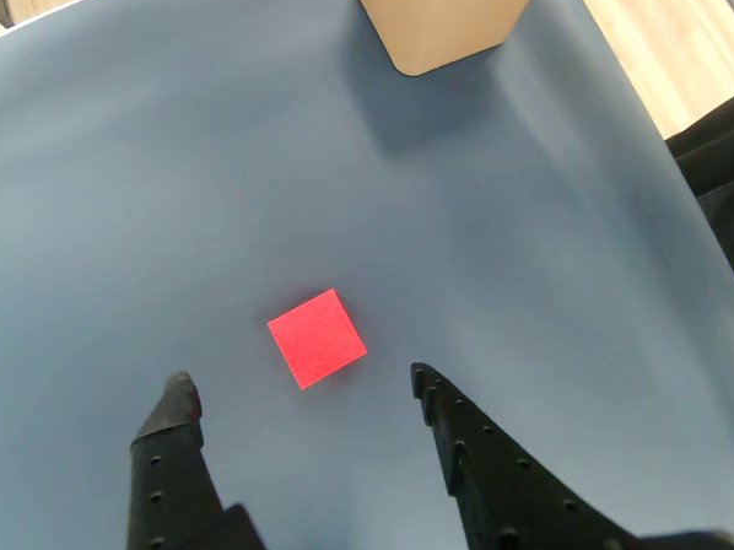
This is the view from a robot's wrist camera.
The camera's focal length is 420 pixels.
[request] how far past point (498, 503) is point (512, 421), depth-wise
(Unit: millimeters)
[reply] 144 millimetres
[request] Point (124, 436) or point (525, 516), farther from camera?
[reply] point (124, 436)
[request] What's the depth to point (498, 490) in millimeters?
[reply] 81 millimetres
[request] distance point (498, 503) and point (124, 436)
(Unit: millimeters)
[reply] 189 millimetres
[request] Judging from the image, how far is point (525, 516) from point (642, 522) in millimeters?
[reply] 208 millimetres
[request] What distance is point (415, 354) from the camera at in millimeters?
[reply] 223 millimetres
